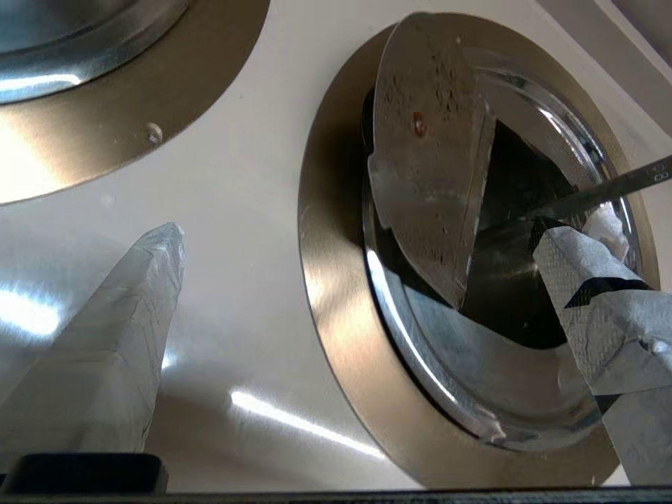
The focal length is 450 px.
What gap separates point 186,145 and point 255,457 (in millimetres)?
129

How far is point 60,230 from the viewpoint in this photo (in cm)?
15.6

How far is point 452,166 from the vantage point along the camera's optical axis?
0.24 m

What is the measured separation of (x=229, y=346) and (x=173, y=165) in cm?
7.6

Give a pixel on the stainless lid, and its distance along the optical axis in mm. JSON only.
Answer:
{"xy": [428, 141], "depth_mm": 229}

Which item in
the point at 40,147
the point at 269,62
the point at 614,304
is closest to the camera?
the point at 614,304

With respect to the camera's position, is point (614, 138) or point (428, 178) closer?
point (428, 178)

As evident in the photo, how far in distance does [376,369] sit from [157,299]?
136 millimetres

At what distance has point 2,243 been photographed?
147 mm

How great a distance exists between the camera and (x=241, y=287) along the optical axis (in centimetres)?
18.6

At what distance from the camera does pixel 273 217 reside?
199mm

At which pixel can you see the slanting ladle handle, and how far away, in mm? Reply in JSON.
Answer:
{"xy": [659, 171], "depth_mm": 279}

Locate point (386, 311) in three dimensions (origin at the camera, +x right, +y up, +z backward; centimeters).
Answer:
(2.4, -2.8, -21.5)

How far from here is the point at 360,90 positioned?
0.23 meters

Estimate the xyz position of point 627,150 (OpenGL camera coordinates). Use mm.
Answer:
(232, 81, -363)

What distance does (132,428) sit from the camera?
0.08 metres

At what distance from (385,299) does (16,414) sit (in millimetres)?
168

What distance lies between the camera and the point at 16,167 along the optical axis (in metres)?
0.15

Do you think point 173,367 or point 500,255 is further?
point 500,255
